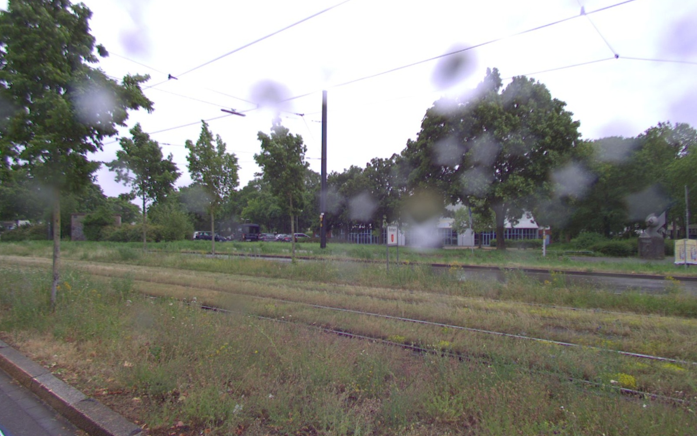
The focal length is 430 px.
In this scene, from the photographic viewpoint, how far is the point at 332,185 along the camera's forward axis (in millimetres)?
53561

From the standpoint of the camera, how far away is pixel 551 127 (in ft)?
90.1

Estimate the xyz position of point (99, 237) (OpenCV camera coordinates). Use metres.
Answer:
(-26.63, 2.02, 46.11)

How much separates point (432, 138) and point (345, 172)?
23.8m

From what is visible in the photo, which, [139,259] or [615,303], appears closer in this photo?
[615,303]

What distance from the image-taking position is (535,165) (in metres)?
26.7

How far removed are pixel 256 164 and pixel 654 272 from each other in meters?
15.4

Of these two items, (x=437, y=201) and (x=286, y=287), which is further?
(x=437, y=201)

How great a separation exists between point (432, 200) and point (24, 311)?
26.9m

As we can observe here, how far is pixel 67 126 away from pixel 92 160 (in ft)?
2.27

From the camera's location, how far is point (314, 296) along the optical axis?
9.82 meters

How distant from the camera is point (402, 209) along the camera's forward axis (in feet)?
152

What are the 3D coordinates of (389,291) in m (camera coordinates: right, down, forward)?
(1.02, 1.78, 10.81)

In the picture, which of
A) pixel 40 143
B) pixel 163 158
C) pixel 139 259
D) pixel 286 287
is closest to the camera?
pixel 40 143

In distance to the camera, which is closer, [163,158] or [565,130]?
[163,158]

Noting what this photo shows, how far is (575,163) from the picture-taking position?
27933mm

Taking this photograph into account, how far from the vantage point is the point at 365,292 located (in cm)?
1054

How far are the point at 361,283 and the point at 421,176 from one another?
22.6 m

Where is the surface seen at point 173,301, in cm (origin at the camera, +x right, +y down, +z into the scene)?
(-358, 165, 879)

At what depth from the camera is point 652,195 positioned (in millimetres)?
45640

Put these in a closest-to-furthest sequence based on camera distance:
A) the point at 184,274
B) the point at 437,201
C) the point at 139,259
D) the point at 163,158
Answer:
the point at 184,274 < the point at 139,259 < the point at 163,158 < the point at 437,201

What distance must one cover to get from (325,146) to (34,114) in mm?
24475

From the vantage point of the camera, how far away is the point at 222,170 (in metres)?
20.7
